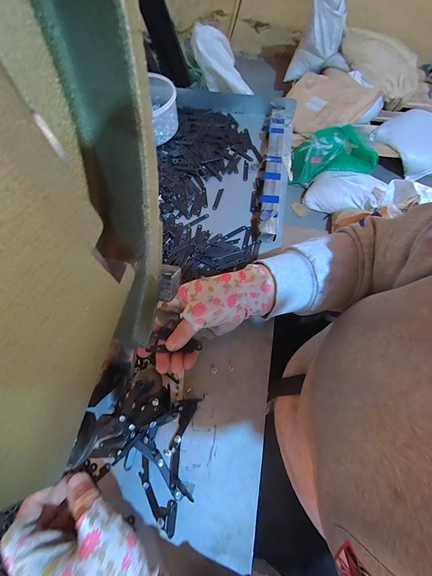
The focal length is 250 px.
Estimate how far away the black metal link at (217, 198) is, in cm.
45.3
